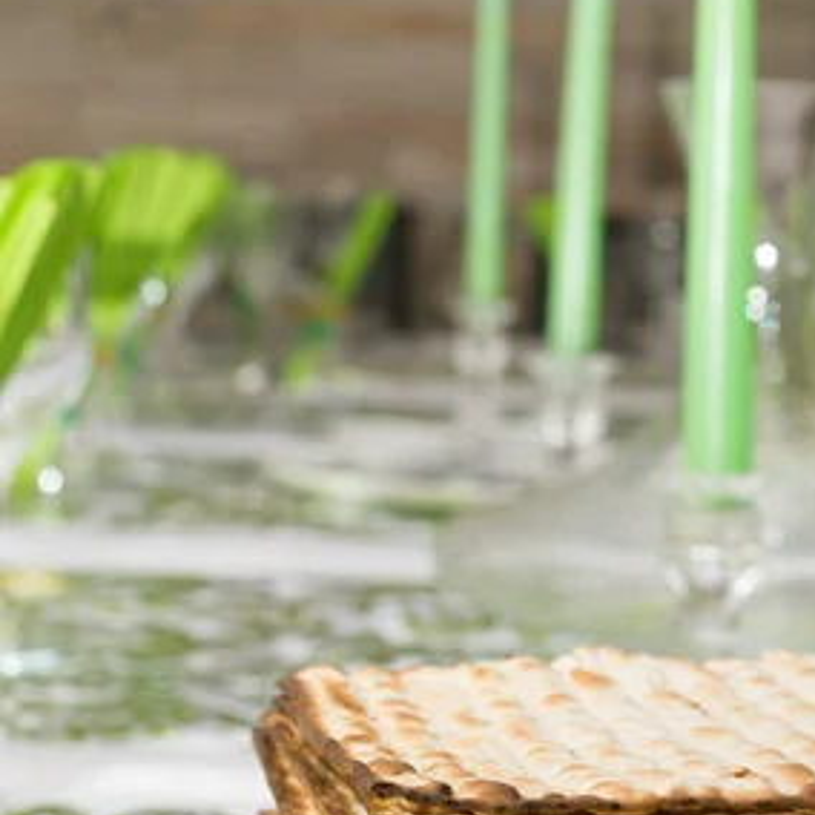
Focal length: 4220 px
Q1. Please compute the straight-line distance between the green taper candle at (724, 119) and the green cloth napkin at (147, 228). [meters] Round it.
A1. 0.9

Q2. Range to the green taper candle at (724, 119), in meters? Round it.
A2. 1.3

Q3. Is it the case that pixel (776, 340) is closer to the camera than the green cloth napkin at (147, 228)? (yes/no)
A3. Yes.

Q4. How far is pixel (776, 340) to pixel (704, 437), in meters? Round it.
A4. 0.3

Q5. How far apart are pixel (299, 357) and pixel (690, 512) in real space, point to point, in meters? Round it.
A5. 1.5

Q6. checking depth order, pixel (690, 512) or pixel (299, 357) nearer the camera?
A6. pixel (690, 512)

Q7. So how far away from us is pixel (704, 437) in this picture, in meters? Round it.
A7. 1.3

